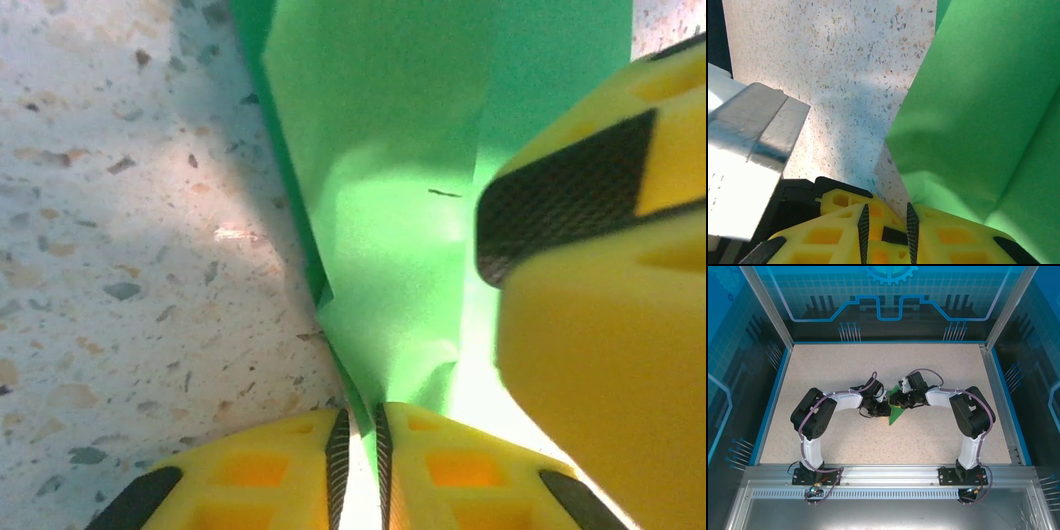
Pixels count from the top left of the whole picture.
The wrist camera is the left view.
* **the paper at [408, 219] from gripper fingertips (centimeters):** 4.5
